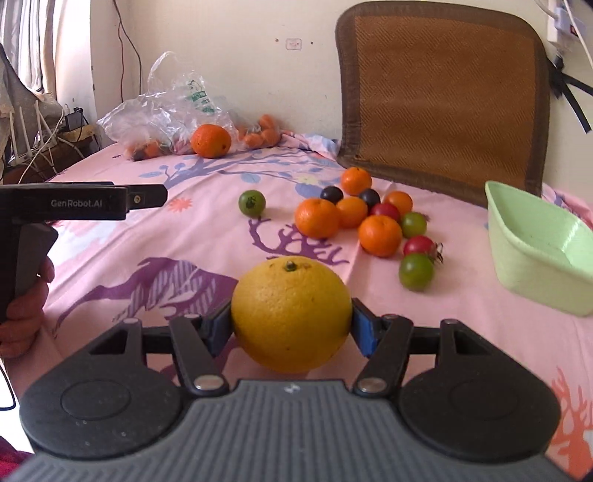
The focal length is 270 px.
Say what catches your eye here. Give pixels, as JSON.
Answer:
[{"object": "light green plastic basket", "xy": [537, 252]}]

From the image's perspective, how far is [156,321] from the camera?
173mm

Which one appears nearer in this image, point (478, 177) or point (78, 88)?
point (478, 177)

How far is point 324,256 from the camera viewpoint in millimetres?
232

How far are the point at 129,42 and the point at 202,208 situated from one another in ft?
2.41

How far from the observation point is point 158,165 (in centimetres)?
43.3

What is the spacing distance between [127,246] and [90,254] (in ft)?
0.15

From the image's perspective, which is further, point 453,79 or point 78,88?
point 78,88

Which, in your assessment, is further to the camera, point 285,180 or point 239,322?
point 285,180

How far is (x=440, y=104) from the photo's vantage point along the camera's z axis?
369mm

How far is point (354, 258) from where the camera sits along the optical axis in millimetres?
221

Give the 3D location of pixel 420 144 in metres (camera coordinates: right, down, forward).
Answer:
(0.227, -0.162, 0.423)

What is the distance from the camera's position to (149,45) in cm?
57.6

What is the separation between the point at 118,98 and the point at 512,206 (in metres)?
0.99

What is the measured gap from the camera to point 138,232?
26.4 centimetres

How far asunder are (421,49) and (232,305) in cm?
47.0

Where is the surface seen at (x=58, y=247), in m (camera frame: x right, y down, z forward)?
(-0.273, 0.012, 0.242)

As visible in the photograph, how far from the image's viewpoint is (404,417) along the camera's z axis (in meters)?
0.04
